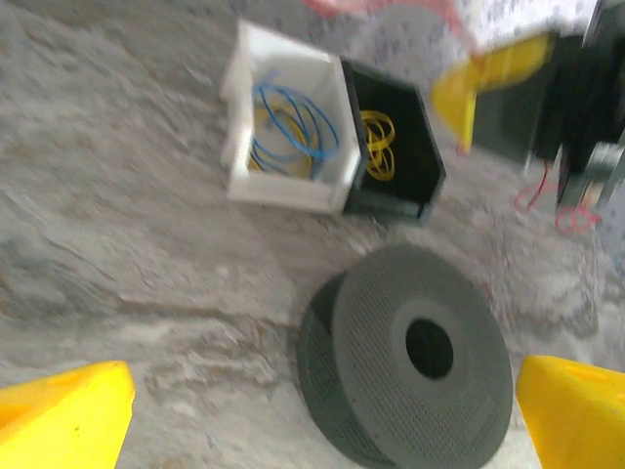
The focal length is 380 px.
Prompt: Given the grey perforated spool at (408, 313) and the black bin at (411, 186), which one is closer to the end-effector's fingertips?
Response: grey perforated spool

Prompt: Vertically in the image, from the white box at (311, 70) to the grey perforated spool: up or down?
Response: down

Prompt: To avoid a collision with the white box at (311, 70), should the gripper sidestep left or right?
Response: right

